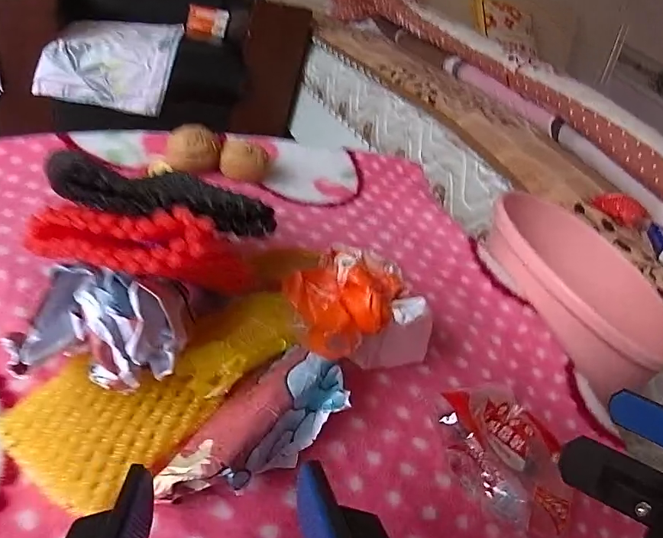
Query: Tell which is farther away: pixel [292, 328] or pixel [375, 381].
Result: Pixel [375, 381]
Query: ok so the orange bag near [347, 297] and pixel [541, 398], which one is further away from the camera in this shot
Result: Pixel [541, 398]
Query: Between pixel [572, 323] and pixel [262, 21], which is further from where the shot was taken?
Result: Pixel [262, 21]
